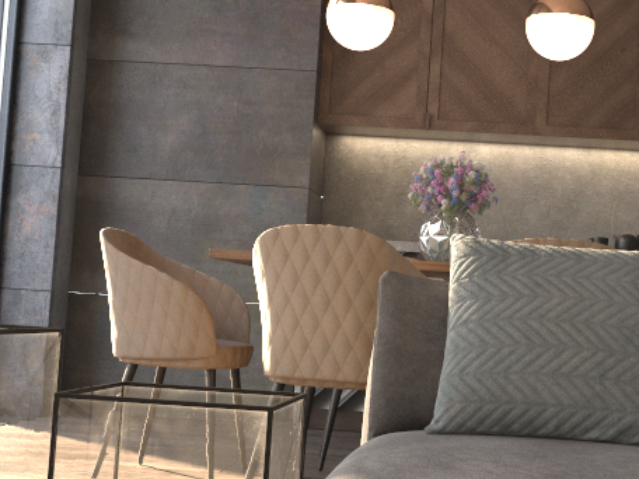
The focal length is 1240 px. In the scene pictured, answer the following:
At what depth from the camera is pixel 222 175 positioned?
6.38m

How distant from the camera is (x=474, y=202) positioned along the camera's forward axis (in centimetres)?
428

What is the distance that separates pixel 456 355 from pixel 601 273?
35 centimetres

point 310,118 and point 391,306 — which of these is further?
point 310,118

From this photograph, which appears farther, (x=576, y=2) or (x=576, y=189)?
(x=576, y=189)

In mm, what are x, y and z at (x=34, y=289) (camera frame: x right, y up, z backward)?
(-1368, -240, -6134)

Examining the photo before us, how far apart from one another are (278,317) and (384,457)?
1503 millimetres

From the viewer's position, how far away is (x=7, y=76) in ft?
20.2

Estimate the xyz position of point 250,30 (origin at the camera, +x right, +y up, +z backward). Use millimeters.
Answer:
(-351, 1075, -6409)

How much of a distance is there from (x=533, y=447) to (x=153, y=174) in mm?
4501

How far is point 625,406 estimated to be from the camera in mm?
2291

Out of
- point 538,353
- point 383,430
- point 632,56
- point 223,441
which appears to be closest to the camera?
point 223,441

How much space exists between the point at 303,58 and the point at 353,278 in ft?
10.1

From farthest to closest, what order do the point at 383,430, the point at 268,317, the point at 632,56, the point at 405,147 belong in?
the point at 405,147
the point at 632,56
the point at 268,317
the point at 383,430

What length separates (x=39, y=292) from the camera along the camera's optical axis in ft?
20.1

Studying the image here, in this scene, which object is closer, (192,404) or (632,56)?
(192,404)

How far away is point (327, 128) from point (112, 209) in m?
1.19

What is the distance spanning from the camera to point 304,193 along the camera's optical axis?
6.32 m

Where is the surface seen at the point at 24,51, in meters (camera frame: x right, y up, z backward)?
(-1.43, 0.92, -6.22)

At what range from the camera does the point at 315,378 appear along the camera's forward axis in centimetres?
351

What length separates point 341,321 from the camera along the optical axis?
3472mm

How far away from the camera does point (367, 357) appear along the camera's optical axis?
348 cm

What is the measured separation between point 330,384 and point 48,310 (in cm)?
293
